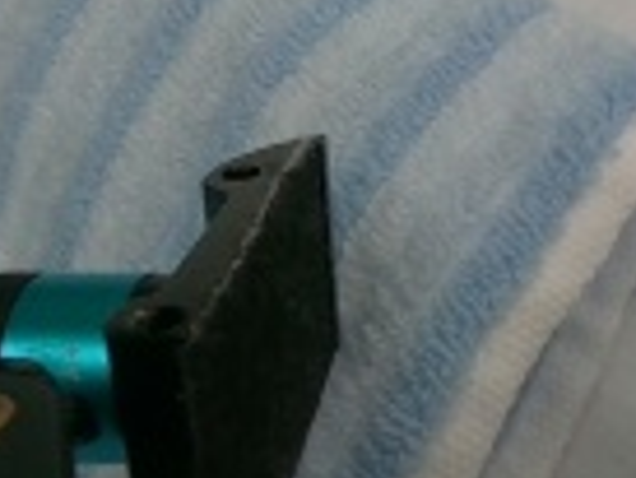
Q1. Please tell me the depth of the surface at (174,461) as seen from the camera. A rough figure will do.
A1. 7 centimetres

Q2. Judging from the image, how far is the surface at (127,150) from the surface at (276,396)? A rough figure will do.
A2. 5 centimetres

Q3. From where this photo was taken, how far away is the surface at (262,271)? A rough figure will do.
A3. 8 centimetres

